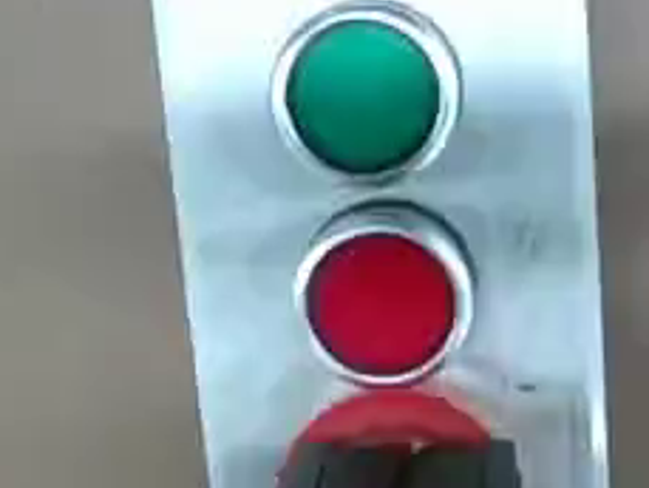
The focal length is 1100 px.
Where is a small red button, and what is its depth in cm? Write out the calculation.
Position in the image: (384, 290)
Edge pixels: (307, 306), (454, 306)
Apparent size = 454 - 307 = 147 px
True size ≈ 2.3 cm
Distance = focal length × true size / apparent size = 1100 × 2.3 / 147 = 17.2 cm
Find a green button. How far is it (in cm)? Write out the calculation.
Position in the image: (364, 89)
Edge pixels: (308, 42), (419, 152)
Apparent size = √((419 - 308)² + (152 - 42)²) = 156 px
True size ≈ 2.4 cm
Distance = focal length × true size / apparent size = 1100 × 2.4 / 156 = 16.9 cm
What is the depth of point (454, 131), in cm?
17.9
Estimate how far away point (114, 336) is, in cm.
26.0
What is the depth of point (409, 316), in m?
0.173
